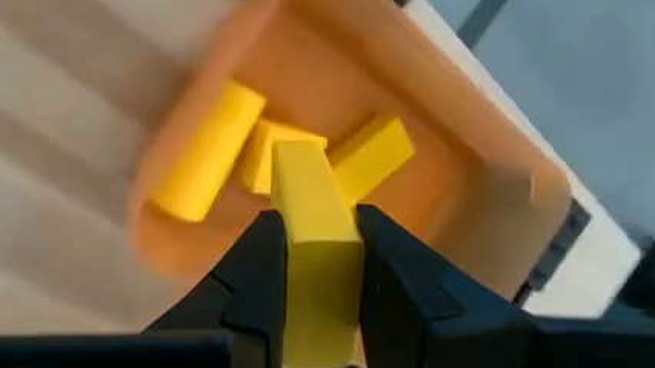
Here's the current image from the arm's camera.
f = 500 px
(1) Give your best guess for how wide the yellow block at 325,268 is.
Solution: That'd be about 1.3 cm.
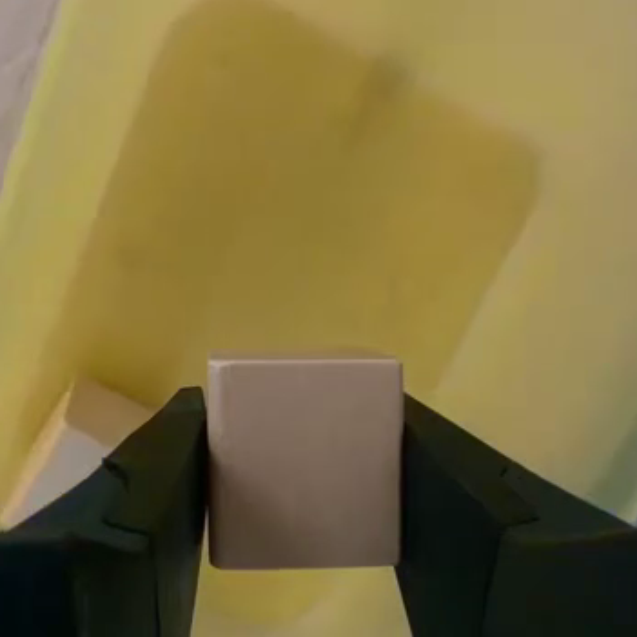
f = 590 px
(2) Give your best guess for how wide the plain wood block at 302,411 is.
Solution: That'd be about 2.8 cm.
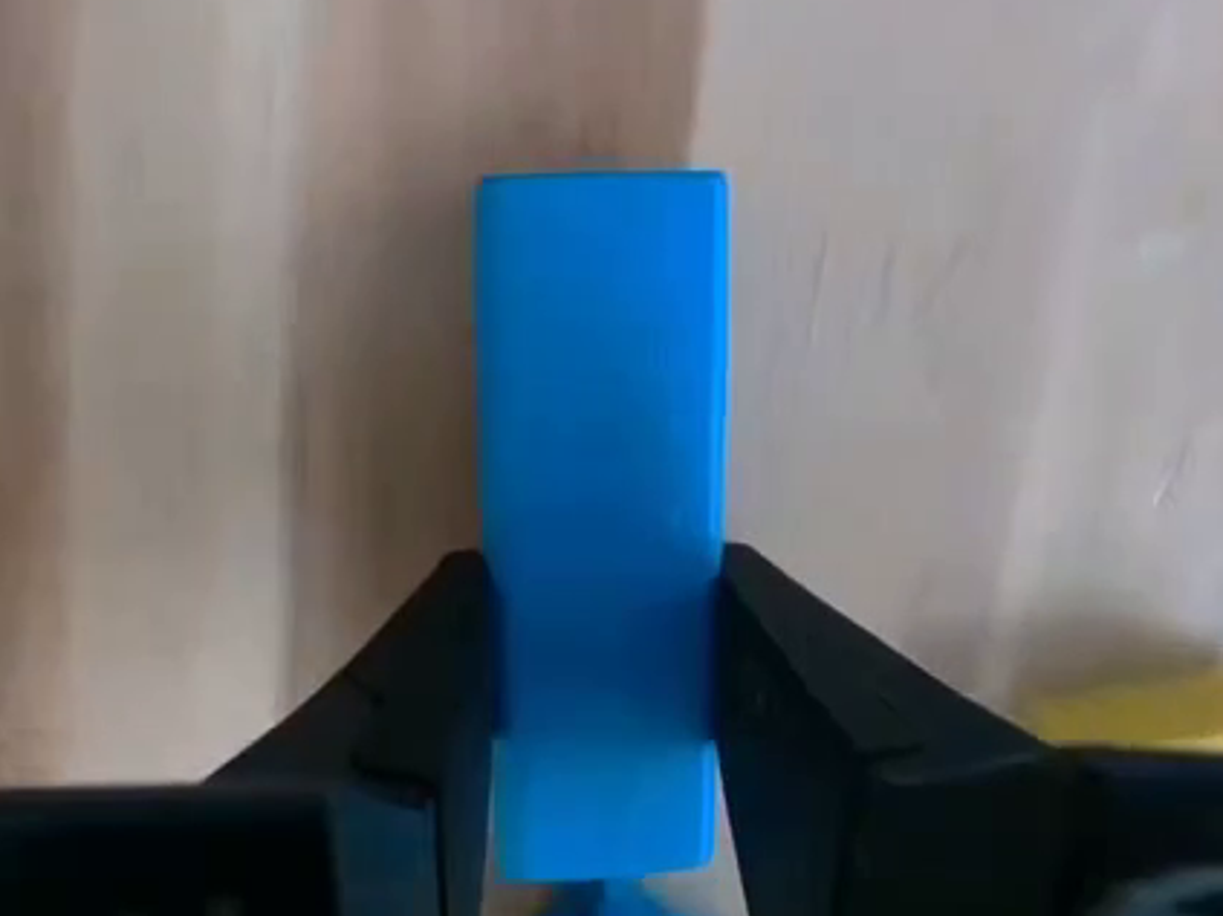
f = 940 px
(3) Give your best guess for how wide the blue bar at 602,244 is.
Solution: That'd be about 2.3 cm.
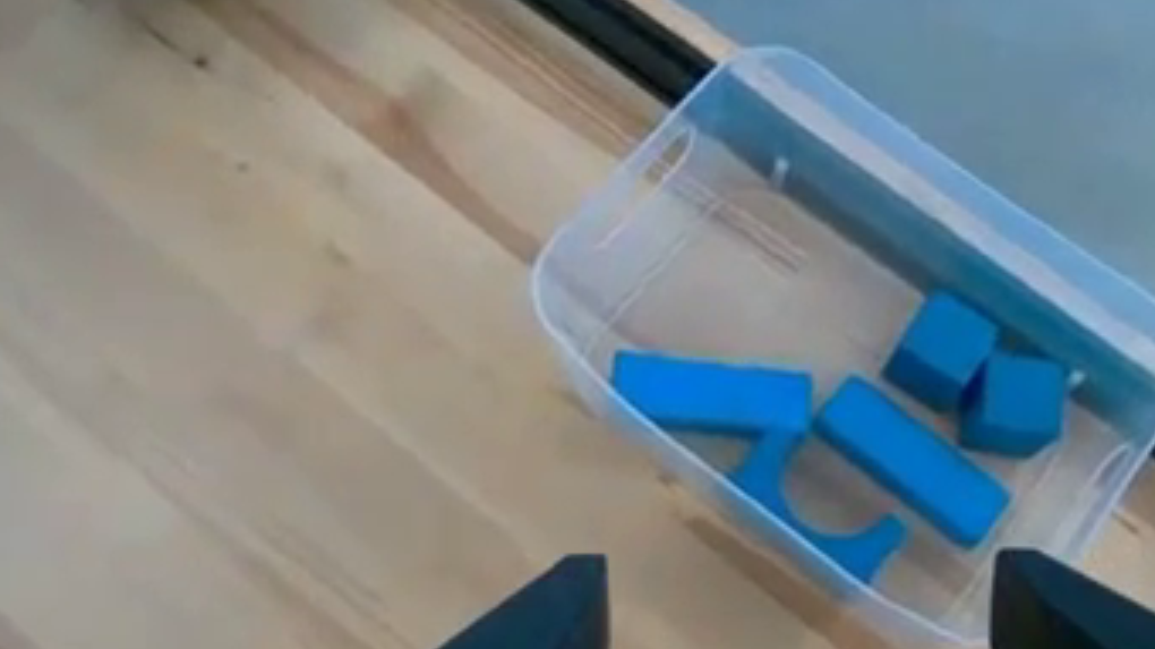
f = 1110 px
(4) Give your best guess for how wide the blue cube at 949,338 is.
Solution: That'd be about 3.1 cm.
